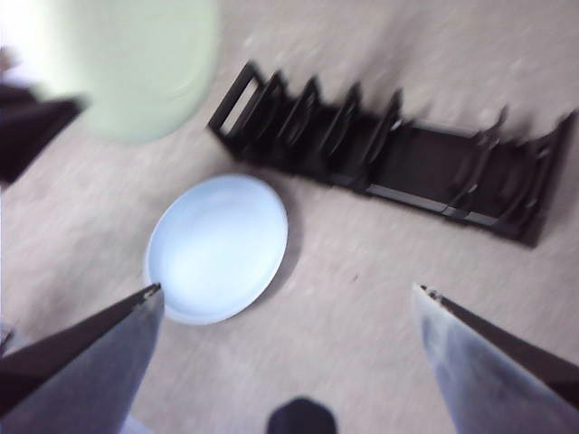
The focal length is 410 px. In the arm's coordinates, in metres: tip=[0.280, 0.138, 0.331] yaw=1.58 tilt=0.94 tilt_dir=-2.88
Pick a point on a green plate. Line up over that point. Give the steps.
Green plate: at (131, 63)
Spot straight below the gripper: (394, 401)
Gap right in the image ≈ -0.155 m
Gap up in the image ≈ 0.220 m
Image right, in the arm's axes = (cos(yaw), sin(yaw)) = (cos(1.58), sin(1.58)) = (-0.009, 1.000)
Image up, in the arm's axes = (-sin(yaw), cos(yaw)) = (-1.000, -0.009)
Move = gap right × image right + gap up × image up = -0.155 × (-0.009, 1.000) + 0.220 × (-1.000, -0.009) = (-0.219, -0.157) m
Target = tip + move = (0.280, 0.138) + (-0.219, -0.157) = (0.061, -0.019) m
Length of the move = √((-0.219)² + (-0.157)²) = 0.269 m
Lined up before the move (within 0.02 m)? 0.269 ≥ 0.02, so no
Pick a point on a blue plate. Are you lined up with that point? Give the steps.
Blue plate: at (217, 249)
Spot straight below the gripper: (394, 401)
Gap right in the image ≈ -0.208 m
Gap up in the image ≈ 0.185 m
Image right, in the arm's axes = (cos(yaw), sin(yaw)) = (cos(1.58), sin(1.58)) = (-0.009, 1.000)
Image up, in the arm's axes = (-sin(yaw), cos(yaw)) = (-1.000, -0.009)
Move = gap right × image right + gap up × image up = -0.208 × (-0.009, 1.000) + 0.185 × (-1.000, -0.009) = (-0.183, -0.210) m
Target = tip + move = (0.280, 0.138) + (-0.183, -0.210) = (0.097, -0.072) m
Length of the move = √((-0.183)² + (-0.210)²) = 0.279 m
Lined up (within 0.02 m)? 0.279 ≥ 0.02, so no
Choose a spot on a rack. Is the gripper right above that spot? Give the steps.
Rack: at (388, 149)
Spot straight below the gripper: (394, 401)
Gap right in the image ≈ 0.026 m
Gap up in the image ≈ 0.283 m
Image right, in the arm's axes = (cos(yaw), sin(yaw)) = (cos(1.58), sin(1.58)) = (-0.009, 1.000)
Image up, in the arm's axes = (-sin(yaw), cos(yaw)) = (-1.000, -0.009)
Move = gap right × image right + gap up × image up = 0.026 × (-0.009, 1.000) + 0.283 × (-1.000, -0.009) = (-0.283, 0.023) m
Target = tip + move = (0.280, 0.138) + (-0.283, 0.023) = (-0.003, 0.161) m
Length of the move = √((-0.283)² + 0.023²) = 0.284 m
Lined up (within 0.02 m)? 0.284 ≥ 0.02, so no
